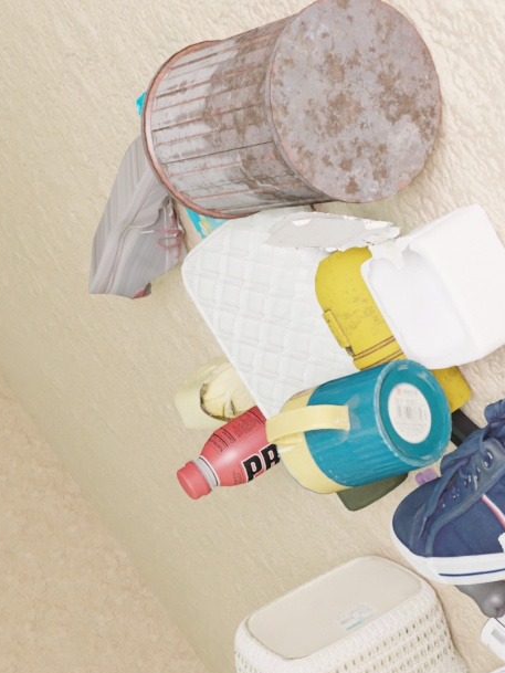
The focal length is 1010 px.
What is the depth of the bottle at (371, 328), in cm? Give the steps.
Opposite edges: (334, 251), (454, 411)
Physical span across the view ≈ 15.6 cm
Span in the image = sqrt((454 - 334)^2 + (411 - 251)^2) = 200 px
Depth = focal length * physical span / span in the image = 1010 * 15.6 / 200 = 78.8 cm
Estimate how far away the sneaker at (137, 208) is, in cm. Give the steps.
Opposite edges: (143, 137), (88, 289)
Physical span across the view ≈ 17.6 cm
Span in the image = sqrt((143 - 88)^2 + (289 - 137)^2) = 162 px
Depth = focal length * physical span / span in the image = 1010 * 17.6 / 162 = 109.7 cm
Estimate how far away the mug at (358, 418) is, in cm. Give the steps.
Opposite edges: (280, 457), (448, 401)
Physical span across the view ≈ 12.8 cm
Span in the image = sqrt((448 - 280)^2 + (457 - 401)^2) = 177 px
Depth = focal length * physical span / span in the image = 1010 * 12.8 / 177 = 73.0 cm
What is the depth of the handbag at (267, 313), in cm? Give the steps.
Opposite edges: (231, 221), (318, 385)
Physical span across the view ≈ 16.1 cm
Span in the image = sqrt((318 - 231)^2 + (385 - 221)^2) = 186 px
Depth = focal length * physical span / span in the image = 1010 * 16.1 / 186 = 87.4 cm
